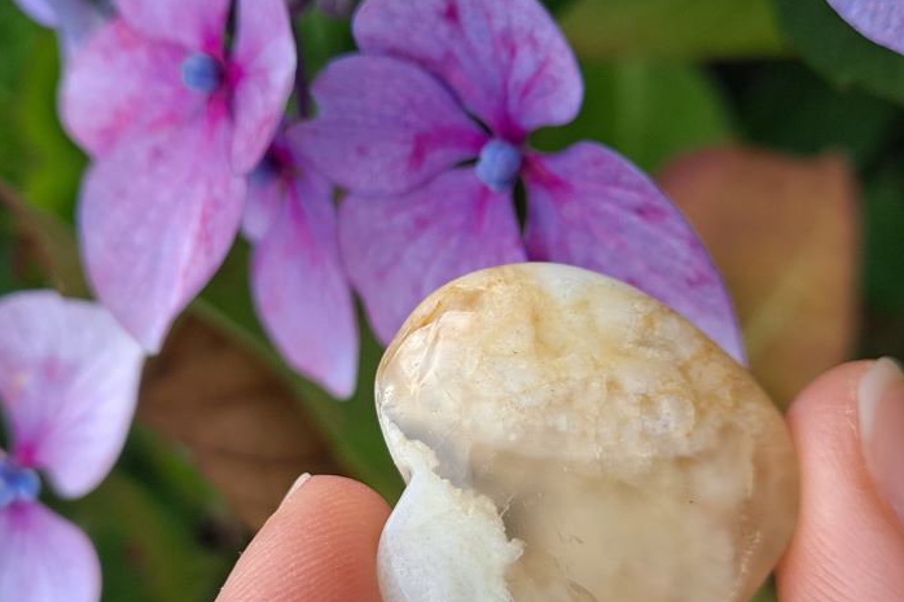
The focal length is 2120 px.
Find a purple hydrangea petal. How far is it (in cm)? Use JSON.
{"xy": [158, 224], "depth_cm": 16.0}
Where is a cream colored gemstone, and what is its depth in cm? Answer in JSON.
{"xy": [570, 484], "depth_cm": 14.7}
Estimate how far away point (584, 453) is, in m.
0.15
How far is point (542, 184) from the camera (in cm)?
16.0
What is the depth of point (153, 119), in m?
0.16
